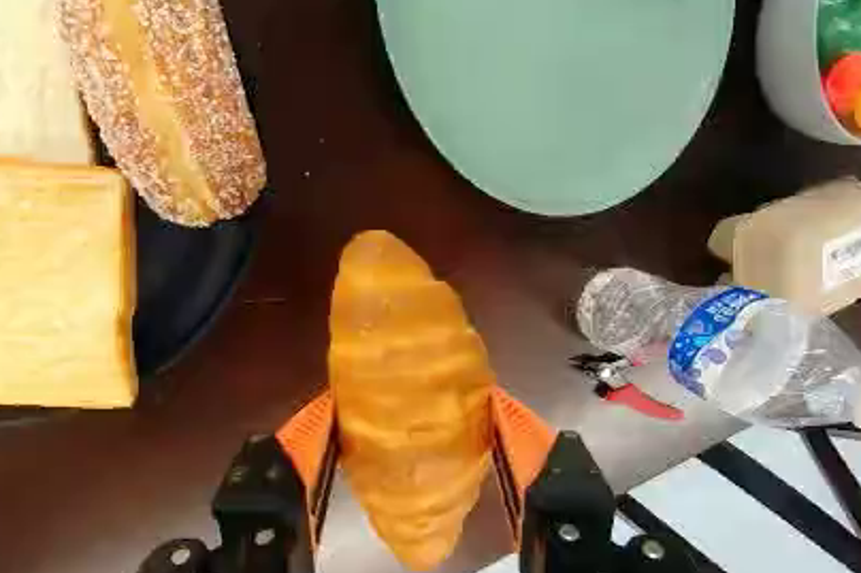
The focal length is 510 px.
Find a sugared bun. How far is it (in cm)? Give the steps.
Location: (154, 43)
Endpoints: (74, 66), (225, 21)
Size in pixels = sqrt((225 - 74)**2 + (66 - 21)**2) = 158 px
Physical size ~ 5.8 cm
Depth = focal length * physical size / size in pixels = 510 * 5.8 / 158 = 18.7 cm
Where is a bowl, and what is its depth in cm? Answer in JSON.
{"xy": [785, 39], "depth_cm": 33.2}
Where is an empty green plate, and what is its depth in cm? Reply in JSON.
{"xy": [555, 7], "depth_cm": 30.6}
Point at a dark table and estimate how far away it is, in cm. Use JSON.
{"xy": [320, 156], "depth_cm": 28.2}
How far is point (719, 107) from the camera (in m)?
0.379
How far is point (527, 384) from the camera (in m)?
0.373
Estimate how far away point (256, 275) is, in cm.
28.5
